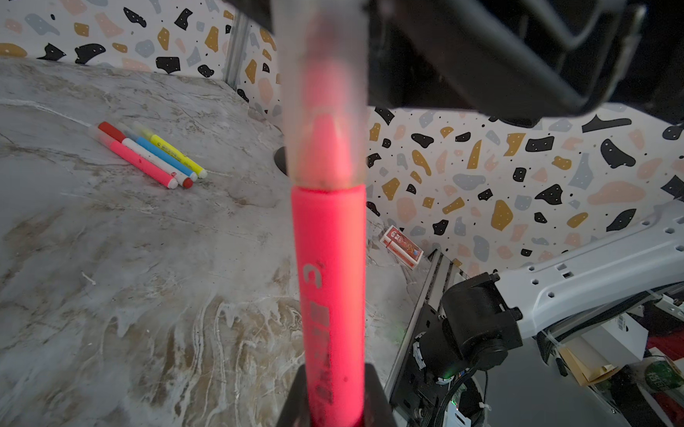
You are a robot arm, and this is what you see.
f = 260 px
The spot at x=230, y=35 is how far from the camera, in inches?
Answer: Its depth is about 28.2 in.
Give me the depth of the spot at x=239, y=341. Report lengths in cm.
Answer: Somewhere near 27.7 cm.
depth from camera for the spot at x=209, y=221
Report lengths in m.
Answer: 0.372 m or so.
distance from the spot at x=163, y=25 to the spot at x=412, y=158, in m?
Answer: Roughly 0.607 m.
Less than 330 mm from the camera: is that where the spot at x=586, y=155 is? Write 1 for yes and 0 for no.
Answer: 0
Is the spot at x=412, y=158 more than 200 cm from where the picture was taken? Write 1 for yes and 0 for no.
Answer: 0
